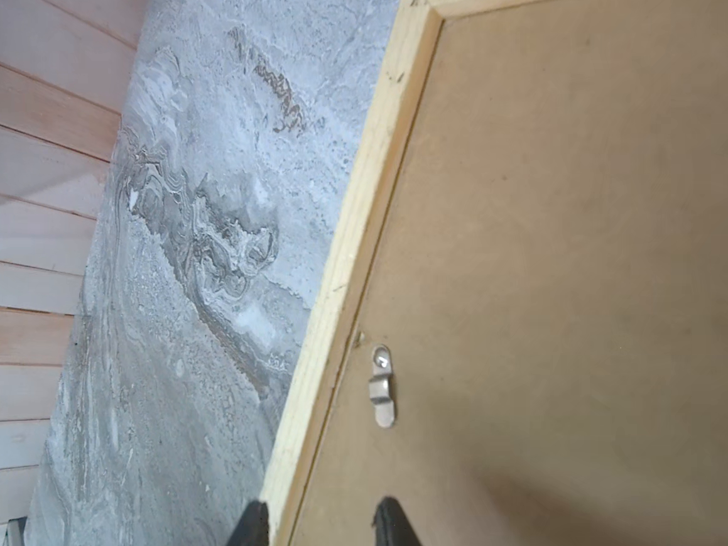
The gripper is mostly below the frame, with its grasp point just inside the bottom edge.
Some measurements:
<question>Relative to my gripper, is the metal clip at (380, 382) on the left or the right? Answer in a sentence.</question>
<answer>With respect to the fingers, the metal clip at (380, 382) is located on the right.</answer>
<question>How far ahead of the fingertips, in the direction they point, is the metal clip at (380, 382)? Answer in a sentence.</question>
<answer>In the gripper's forward direction, the gap from the tips to the metal clip at (380, 382) measures 44 mm.</answer>
